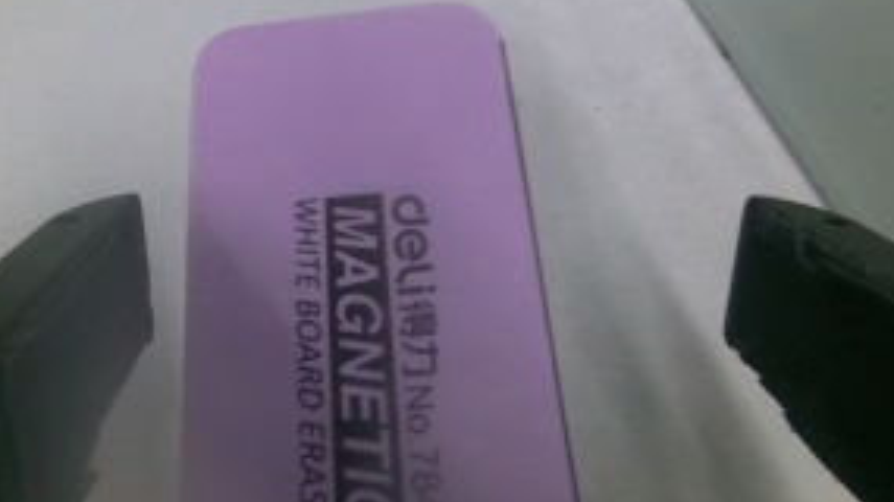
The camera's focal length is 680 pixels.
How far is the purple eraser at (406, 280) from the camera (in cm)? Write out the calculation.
Real size ~ 4.9 cm
Opposite edges: (189, 280), (537, 280)
Size in pixels = 537 - 189 = 348 px
Distance from the camera = focal length * real size / size in pixels = 680 * 4.9 / 348 = 9.6 cm
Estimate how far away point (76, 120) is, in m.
0.144
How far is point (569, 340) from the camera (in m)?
0.116
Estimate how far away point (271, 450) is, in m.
0.087
